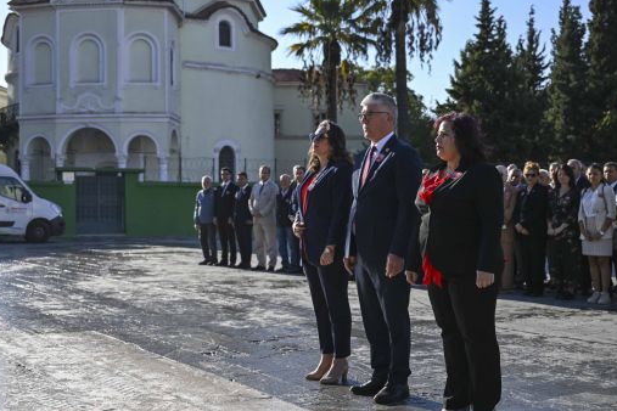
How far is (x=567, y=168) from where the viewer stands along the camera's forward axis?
15.0 metres

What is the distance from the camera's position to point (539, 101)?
5158cm

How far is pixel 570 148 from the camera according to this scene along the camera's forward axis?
52870 millimetres

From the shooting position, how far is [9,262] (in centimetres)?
2260

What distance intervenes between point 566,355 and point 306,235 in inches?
124

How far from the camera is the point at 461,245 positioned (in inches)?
238

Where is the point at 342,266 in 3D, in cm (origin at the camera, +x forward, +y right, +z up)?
(743, 26, -48)

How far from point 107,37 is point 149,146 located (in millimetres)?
6003

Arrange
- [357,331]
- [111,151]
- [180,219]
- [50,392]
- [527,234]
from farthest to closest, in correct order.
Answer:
[111,151], [180,219], [527,234], [357,331], [50,392]

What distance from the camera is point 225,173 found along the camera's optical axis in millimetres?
22160

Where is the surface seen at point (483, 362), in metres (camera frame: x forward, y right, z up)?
(6.05, 1.10, -0.99)

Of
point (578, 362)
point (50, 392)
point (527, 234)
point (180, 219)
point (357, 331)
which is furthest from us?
point (180, 219)

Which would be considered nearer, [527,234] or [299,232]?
[299,232]

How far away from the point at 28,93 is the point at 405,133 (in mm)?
18644

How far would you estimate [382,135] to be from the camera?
6.92 m

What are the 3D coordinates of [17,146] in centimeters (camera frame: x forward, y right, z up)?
(4980, -1515, 307)

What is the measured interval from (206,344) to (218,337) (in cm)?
53

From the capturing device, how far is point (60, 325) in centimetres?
1116

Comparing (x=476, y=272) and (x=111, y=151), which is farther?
(x=111, y=151)

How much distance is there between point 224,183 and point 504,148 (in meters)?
29.8

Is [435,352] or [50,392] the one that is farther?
[435,352]

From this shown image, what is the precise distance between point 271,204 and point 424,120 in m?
45.1

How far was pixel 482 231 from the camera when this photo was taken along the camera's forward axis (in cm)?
601
